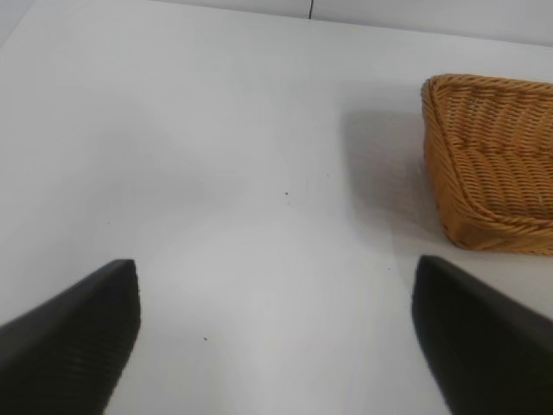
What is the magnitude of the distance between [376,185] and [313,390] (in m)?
0.224

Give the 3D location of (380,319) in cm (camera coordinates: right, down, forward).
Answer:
(8.9, 10.8, 39.7)

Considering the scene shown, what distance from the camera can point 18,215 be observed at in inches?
16.78

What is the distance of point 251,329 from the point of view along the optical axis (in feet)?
1.250

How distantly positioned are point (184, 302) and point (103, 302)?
0.300 metres

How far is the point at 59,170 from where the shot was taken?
0.461m

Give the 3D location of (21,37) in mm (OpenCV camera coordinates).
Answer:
(-331, -204, 583)

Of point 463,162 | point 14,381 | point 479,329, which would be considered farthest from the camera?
point 463,162

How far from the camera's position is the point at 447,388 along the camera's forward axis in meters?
0.107

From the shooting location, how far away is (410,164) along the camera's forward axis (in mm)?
511

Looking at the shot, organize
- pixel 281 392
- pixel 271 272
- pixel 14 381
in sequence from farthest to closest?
pixel 271 272
pixel 281 392
pixel 14 381

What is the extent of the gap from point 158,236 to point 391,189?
0.248m

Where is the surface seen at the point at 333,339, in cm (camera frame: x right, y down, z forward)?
(4.6, 12.1, 38.3)

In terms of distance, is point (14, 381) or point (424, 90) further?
point (424, 90)

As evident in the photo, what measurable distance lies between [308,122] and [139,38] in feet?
0.863

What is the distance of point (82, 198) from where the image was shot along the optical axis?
17.48 inches

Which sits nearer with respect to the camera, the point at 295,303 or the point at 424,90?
the point at 295,303

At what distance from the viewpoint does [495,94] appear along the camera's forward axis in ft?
1.585

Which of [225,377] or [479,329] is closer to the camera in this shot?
[479,329]

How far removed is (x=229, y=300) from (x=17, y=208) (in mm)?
222

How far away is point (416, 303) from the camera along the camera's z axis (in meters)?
0.124

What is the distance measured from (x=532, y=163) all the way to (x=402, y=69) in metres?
0.214

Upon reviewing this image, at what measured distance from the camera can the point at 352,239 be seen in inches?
17.43
